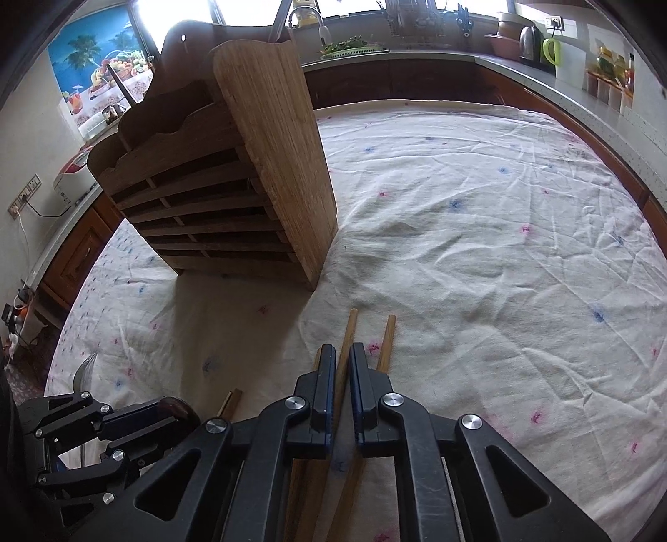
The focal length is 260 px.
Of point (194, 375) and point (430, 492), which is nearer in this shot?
point (430, 492)

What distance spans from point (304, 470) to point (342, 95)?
1188 millimetres

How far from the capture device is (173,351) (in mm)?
149

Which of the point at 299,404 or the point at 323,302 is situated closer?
the point at 299,404

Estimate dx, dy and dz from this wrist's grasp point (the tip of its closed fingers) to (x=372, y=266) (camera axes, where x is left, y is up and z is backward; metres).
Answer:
(-0.019, 0.048, -0.026)

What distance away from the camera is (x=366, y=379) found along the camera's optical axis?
0.090 meters

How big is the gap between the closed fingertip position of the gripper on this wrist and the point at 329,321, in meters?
0.021

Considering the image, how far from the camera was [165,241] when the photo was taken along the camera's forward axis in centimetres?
15.6

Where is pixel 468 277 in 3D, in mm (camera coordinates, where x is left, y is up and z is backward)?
(-75, 5, -136)

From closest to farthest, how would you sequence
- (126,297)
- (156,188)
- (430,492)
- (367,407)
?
(430,492) < (367,407) < (156,188) < (126,297)

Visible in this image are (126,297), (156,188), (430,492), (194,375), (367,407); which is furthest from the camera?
(126,297)

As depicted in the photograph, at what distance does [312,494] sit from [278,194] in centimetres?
13.7

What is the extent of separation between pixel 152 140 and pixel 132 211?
0.272ft

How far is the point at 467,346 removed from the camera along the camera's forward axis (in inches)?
4.51

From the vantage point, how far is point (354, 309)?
0.141m

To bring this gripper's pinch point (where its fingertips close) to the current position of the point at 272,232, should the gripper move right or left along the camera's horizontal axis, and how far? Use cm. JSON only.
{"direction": "left", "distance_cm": 3.4}

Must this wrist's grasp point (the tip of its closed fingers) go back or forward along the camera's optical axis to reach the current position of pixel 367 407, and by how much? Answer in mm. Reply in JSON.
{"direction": "back", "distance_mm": 54}

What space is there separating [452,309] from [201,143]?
14.2 cm

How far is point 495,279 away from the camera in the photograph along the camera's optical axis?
0.430 ft

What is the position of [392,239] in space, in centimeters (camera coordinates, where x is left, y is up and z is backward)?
(-3.5, 3.1, -16.5)

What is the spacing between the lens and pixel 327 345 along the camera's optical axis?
4.79 inches

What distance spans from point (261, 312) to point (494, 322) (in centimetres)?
13.5

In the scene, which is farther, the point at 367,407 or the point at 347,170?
the point at 347,170

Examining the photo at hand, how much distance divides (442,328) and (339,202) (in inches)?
4.97

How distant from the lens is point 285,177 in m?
0.107

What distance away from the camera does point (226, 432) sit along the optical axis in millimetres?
61

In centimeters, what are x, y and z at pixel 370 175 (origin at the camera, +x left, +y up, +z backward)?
(-2.8, 9.8, -21.3)
